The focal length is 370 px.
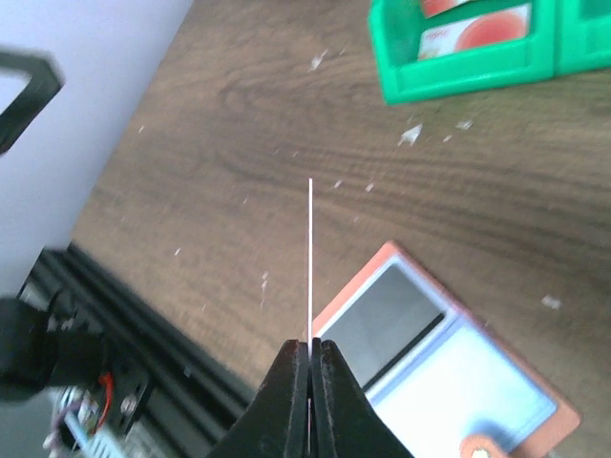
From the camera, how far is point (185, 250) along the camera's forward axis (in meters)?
0.430

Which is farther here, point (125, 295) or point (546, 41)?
point (125, 295)

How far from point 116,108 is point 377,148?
53.3 centimetres

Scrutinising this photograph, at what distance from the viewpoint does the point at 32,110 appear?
18.2 cm

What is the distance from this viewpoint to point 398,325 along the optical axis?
263 mm

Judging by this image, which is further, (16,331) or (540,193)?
(16,331)

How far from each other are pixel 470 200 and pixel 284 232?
0.546 ft

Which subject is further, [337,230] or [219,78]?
[219,78]

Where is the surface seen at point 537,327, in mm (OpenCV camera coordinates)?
(145, 61, 228)

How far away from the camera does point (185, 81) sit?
0.562 meters

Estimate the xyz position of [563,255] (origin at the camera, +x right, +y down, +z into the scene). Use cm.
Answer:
(16.5, 1.7, 23.3)

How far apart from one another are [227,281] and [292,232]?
0.087 meters

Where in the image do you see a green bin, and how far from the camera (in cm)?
[458, 56], 26.9 cm

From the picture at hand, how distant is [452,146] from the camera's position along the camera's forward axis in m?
0.298

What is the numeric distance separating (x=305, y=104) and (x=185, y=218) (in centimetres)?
19.5

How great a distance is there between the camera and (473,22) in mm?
319

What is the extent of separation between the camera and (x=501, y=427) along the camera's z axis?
0.701 feet

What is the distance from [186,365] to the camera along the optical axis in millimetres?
375
